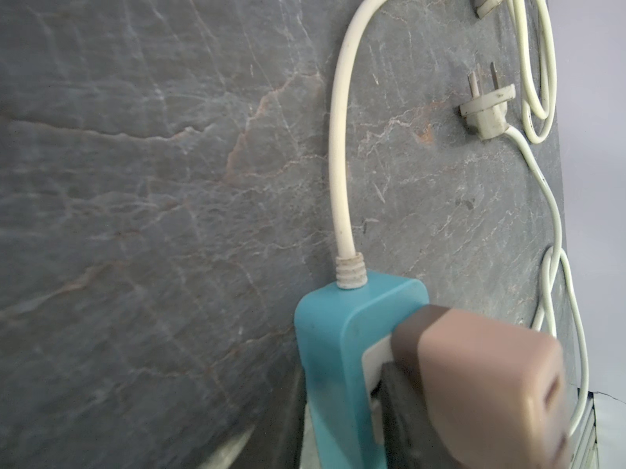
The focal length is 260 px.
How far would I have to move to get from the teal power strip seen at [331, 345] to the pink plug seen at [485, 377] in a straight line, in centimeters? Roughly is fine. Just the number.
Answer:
5
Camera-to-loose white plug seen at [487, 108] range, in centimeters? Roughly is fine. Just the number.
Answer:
16
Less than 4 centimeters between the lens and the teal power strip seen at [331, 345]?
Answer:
no
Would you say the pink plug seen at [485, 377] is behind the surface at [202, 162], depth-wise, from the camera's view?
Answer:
no
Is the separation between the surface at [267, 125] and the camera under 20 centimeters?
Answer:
yes
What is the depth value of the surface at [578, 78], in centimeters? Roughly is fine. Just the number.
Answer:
32
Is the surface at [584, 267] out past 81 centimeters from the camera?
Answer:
no
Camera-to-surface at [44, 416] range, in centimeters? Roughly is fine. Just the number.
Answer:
7
